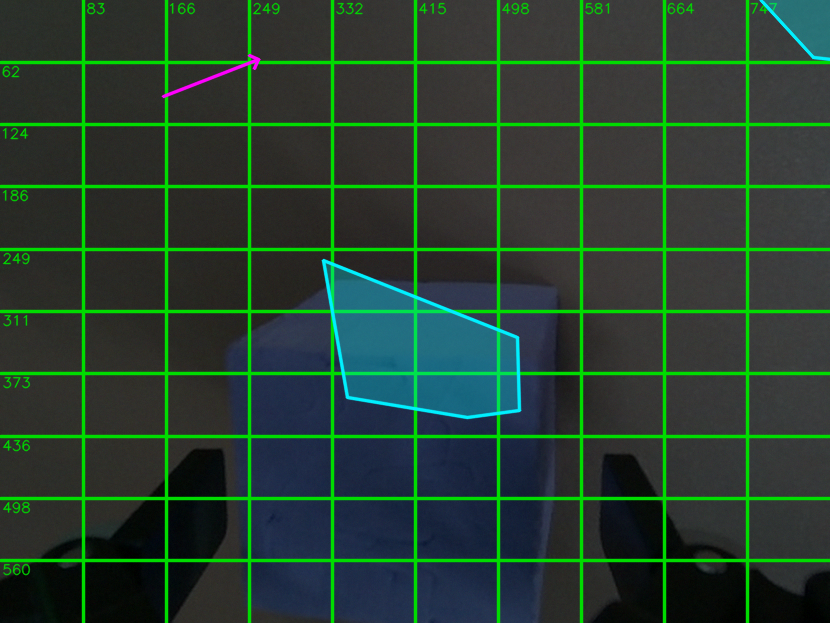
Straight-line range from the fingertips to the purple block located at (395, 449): 0.05 meters.
